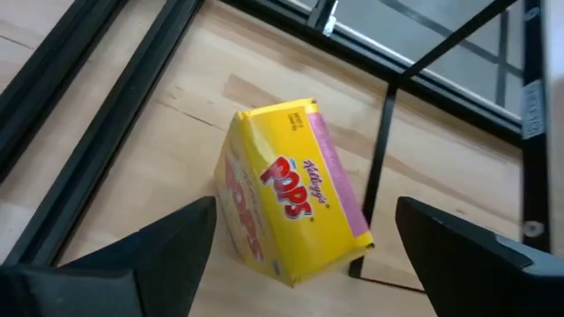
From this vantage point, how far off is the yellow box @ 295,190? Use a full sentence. The camera is separated from the yellow box @ 295,190 by 0.111 metres.
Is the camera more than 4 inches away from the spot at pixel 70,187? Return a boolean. true
